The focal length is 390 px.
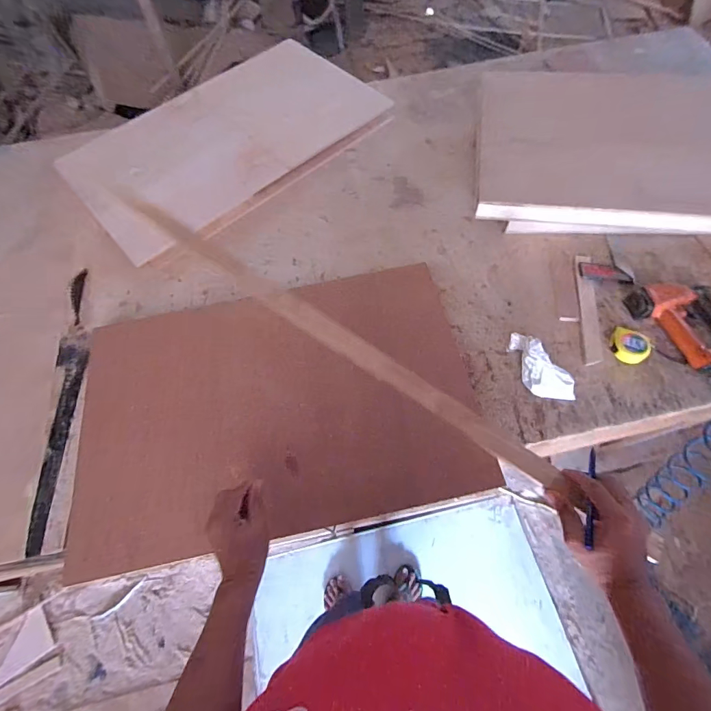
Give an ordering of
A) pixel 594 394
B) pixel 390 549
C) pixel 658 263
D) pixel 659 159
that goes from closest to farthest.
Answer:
pixel 594 394, pixel 658 263, pixel 659 159, pixel 390 549

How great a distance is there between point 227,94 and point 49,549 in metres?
1.241

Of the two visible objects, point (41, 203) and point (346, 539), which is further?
point (346, 539)

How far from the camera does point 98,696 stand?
1135mm

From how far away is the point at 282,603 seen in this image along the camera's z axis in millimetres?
1266

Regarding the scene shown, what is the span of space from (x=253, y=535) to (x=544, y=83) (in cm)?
129.1

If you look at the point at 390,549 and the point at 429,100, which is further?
the point at 390,549

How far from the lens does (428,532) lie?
1.343 meters

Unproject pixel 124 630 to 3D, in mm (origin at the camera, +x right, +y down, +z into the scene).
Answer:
(-724, 862, 1207)

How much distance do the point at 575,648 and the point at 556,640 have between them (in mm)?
49

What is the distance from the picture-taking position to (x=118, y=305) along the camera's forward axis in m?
0.890

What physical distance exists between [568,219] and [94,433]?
1064 millimetres

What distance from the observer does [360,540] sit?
4.390 feet

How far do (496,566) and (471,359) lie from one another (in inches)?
35.72

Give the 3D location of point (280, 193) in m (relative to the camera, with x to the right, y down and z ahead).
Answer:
(-0.200, -0.433, 1.029)

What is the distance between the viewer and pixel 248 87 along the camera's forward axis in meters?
1.176

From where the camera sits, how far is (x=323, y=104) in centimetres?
118.8

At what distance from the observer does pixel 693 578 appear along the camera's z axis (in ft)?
4.519

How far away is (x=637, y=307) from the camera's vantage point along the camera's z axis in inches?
31.42

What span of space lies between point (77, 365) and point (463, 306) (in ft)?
2.768

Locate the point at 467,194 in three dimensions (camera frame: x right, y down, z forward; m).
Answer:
(0.286, -0.411, 0.982)

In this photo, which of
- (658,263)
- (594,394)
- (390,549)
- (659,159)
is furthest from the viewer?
(390,549)

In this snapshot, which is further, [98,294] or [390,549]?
[390,549]
